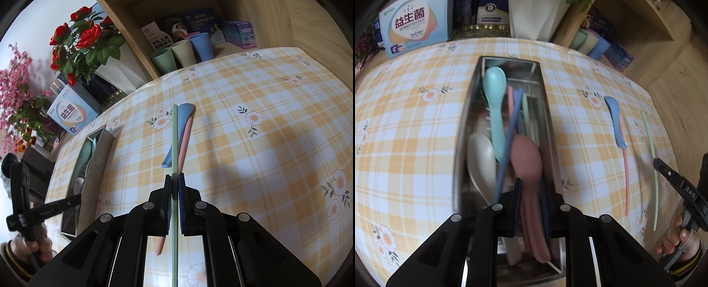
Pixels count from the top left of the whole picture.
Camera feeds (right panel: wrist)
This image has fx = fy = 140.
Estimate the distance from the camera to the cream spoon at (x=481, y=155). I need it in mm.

134 millimetres

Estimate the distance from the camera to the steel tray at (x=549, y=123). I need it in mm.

145 millimetres

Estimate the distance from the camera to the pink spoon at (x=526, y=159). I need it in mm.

139 millimetres

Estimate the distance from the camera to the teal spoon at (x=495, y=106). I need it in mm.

167 millimetres

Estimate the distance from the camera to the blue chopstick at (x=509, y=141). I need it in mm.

147 millimetres

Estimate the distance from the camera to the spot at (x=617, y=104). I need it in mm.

256 millimetres

